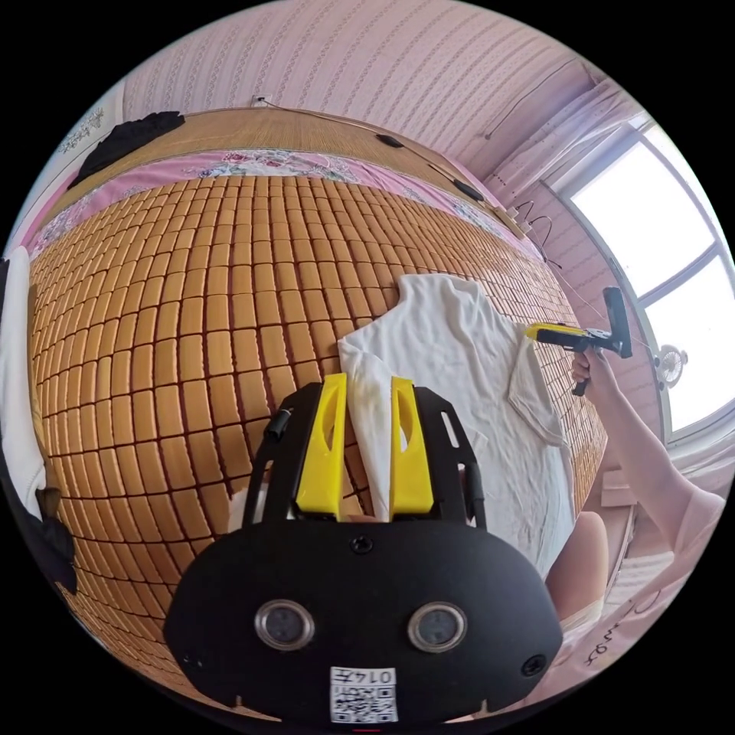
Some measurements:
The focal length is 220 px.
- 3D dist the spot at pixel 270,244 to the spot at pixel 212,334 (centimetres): 14
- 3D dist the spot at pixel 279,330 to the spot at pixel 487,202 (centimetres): 124
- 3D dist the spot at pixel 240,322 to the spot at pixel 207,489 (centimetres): 15
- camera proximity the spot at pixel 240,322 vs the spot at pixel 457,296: spot at pixel 240,322
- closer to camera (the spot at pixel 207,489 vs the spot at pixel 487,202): spot at pixel 207,489
